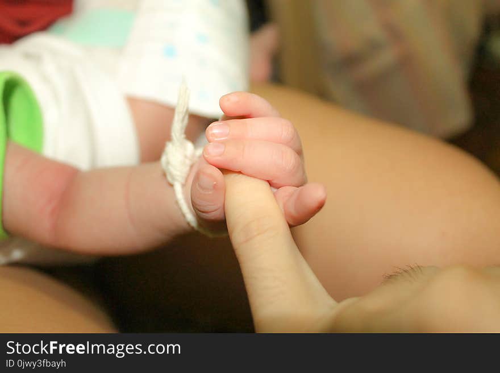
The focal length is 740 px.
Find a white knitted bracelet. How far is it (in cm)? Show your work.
Location: (183, 160)
Opposite edges: (183, 80), (191, 226)
Span in pixels = sqrt((191 - 183)^2 + (226 - 80)^2) = 146 px
True span ≈ 5.8 cm
Depth = focal length * true span / span in pixels = 740 * 5.8 / 146 = 29.4 cm
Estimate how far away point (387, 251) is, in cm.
29.9
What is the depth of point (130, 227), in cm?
32.8
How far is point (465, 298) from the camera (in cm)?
20.8
